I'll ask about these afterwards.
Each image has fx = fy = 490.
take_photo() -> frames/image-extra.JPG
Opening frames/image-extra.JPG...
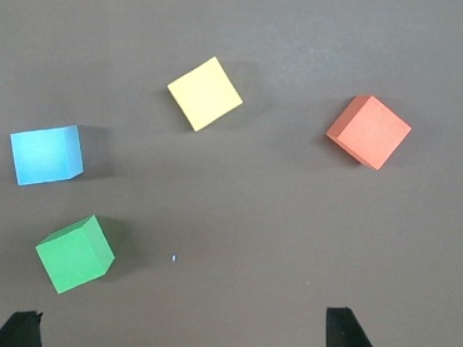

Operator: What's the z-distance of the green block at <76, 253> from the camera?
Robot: 55.2 centimetres
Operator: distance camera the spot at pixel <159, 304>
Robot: 62.9 centimetres
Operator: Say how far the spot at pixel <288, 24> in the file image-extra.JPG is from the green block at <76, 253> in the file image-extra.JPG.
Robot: 36.6 centimetres
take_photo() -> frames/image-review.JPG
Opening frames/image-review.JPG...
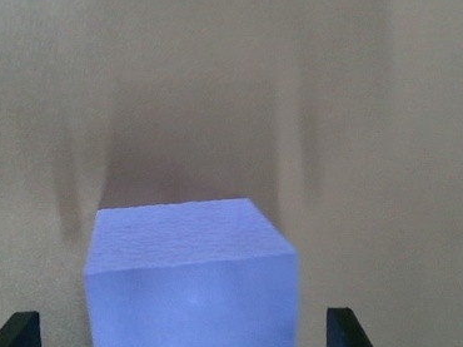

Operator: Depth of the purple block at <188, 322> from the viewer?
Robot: 13.2 centimetres
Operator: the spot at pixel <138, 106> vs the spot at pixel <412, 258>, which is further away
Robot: the spot at pixel <412, 258>
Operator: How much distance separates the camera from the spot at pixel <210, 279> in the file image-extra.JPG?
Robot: 62.6 centimetres
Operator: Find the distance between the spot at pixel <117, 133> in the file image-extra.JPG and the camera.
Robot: 59.2 centimetres
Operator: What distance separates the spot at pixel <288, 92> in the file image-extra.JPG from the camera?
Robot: 59.1 centimetres
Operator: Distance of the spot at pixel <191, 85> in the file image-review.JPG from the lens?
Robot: 18.4 centimetres
